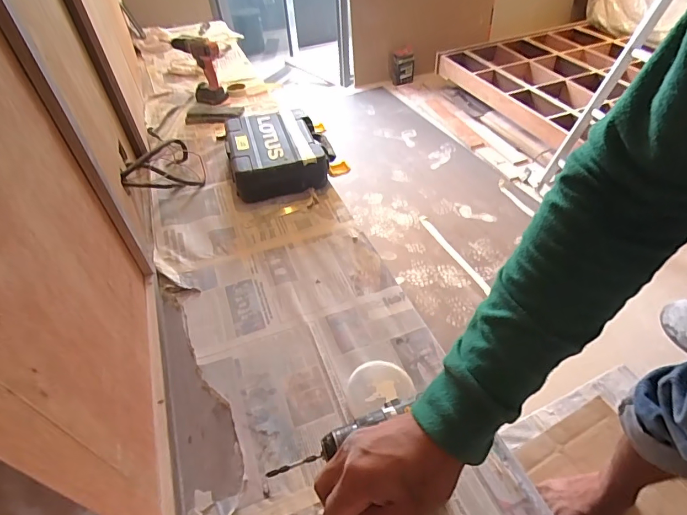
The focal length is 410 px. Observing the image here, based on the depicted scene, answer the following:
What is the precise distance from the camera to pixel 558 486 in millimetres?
835

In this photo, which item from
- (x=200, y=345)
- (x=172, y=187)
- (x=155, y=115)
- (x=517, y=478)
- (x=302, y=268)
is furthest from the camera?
(x=155, y=115)

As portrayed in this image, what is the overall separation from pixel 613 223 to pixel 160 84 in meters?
1.875

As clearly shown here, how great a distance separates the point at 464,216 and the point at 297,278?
1.482 m

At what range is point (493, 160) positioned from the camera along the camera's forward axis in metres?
2.458

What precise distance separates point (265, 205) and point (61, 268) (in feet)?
2.079

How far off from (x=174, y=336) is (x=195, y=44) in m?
1.089

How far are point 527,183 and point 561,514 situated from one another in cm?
182.1

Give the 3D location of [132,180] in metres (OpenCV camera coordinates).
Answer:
(-0.531, -0.195, 1.042)

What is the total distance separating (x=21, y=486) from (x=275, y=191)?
2.932 feet

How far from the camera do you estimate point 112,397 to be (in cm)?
53.5

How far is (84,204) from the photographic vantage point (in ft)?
2.165

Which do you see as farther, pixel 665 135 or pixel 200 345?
pixel 200 345

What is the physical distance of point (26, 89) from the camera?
57.2 cm

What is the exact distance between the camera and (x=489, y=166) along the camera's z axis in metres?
2.437

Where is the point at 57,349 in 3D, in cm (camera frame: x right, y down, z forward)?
(-30.3, 9.8, 44.0)

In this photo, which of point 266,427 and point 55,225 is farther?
point 266,427

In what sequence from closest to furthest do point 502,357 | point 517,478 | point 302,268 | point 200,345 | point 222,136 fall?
1. point 502,357
2. point 517,478
3. point 200,345
4. point 302,268
5. point 222,136

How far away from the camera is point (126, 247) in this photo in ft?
2.627

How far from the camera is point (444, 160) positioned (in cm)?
250.2

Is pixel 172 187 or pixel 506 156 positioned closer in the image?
pixel 172 187

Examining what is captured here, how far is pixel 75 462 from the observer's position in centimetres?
40.7

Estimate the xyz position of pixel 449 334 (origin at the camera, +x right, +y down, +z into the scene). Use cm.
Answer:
(43.7, 31.8, 169.9)
